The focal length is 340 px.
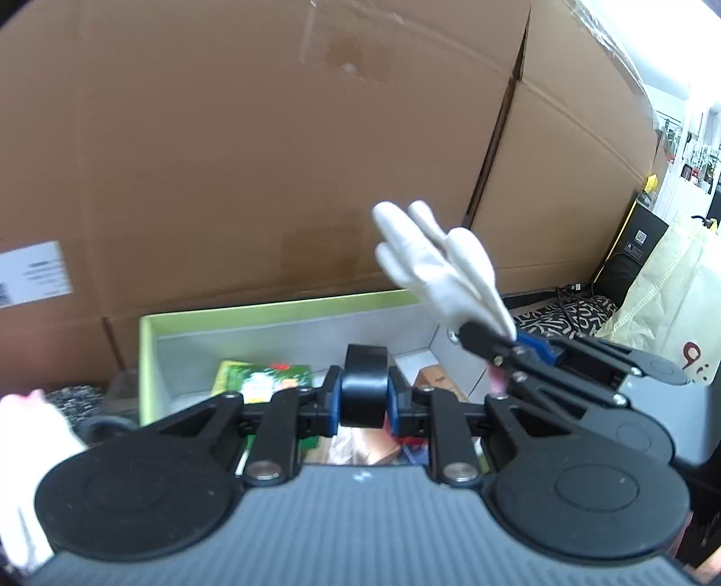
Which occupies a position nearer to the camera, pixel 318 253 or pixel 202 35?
pixel 202 35

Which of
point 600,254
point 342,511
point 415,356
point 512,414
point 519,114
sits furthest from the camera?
point 600,254

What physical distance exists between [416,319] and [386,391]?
209mm

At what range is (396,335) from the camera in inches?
12.77

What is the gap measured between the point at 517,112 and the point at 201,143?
282 mm

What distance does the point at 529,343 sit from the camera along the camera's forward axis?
17.7cm

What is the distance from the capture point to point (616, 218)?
0.557 metres

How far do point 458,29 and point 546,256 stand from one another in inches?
14.69

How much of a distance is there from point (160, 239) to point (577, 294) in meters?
0.702

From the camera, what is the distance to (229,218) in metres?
0.203

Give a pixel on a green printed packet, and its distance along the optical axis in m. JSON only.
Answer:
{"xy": [264, 379], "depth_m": 0.218}

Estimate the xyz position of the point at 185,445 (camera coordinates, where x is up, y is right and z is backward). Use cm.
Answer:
(-3.5, -4.0, -6.3)

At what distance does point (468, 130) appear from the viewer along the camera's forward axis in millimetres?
259

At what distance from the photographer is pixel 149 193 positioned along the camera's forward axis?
0.164 metres

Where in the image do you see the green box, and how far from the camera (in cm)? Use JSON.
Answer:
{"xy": [271, 311], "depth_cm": 24.3}

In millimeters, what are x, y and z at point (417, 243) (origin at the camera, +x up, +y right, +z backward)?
(30, 33, -200)

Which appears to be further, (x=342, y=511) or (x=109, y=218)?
(x=109, y=218)

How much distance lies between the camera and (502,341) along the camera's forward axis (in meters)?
0.175

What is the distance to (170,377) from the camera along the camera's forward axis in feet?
0.750
